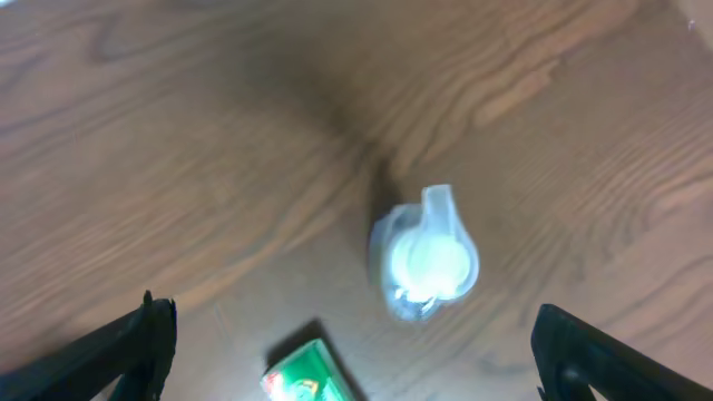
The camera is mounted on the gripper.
The distance from the camera to the spot at [341, 65] is thirty-six centimetres.
From the spot at [418, 30] to the small bottle at [423, 269] it is twenty-eight centimetres.
The distance from the spot at [257, 88] to the spot at [562, 296] is thirty-six centimetres.
The small bottle at [423, 269] appears at a camera distance of eighteen centimetres.
Seen from the camera, the spot at [124, 60] lies at a depth of thirty-four centimetres.
The scene depth at the spot at [257, 88] is thirty-five centimetres.
The spot at [232, 152] lies at roughly thirty-four centimetres from the camera.
